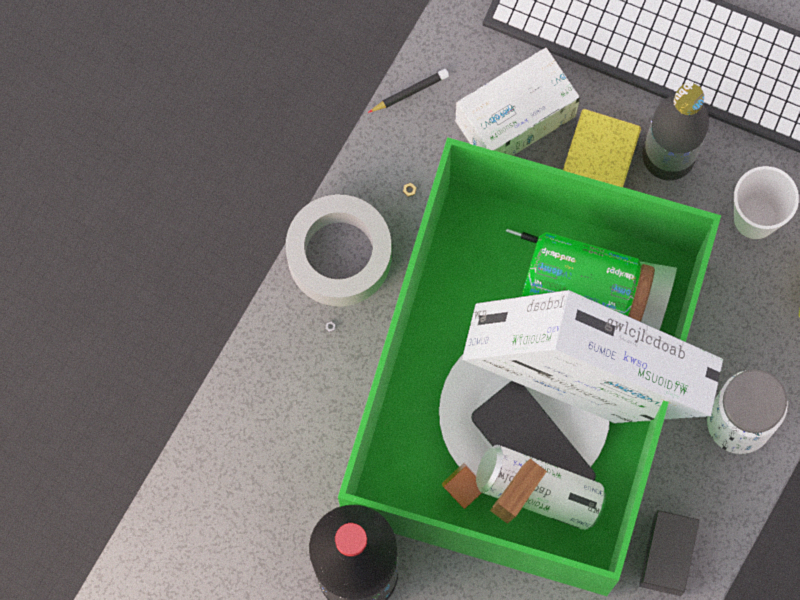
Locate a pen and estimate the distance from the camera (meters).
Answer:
(411,90), 2.957 meters

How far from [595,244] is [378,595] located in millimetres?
483

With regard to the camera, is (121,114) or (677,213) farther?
(121,114)

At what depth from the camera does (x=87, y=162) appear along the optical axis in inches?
144.46

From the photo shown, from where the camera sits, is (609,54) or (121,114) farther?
(121,114)

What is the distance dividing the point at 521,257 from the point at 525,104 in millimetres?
172

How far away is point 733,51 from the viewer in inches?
116.52

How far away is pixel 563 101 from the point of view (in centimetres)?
288.2

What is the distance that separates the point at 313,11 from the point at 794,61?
37.70 inches

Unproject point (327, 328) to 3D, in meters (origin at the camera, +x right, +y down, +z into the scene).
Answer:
(-0.080, 0.032, 2.905)

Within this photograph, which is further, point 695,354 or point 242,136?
point 242,136

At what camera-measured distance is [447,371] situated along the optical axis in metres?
2.90

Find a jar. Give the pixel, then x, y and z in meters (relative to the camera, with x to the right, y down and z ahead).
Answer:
[747, 411], at (0.363, 0.117, 2.745)

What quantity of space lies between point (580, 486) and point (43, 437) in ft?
3.42

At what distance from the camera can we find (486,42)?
2978mm

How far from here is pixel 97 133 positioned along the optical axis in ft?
12.07

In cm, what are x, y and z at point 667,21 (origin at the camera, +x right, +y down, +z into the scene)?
(30.2, -31.4, 296.4)

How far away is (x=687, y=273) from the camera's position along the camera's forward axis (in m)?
2.92

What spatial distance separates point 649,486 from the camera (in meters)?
2.87
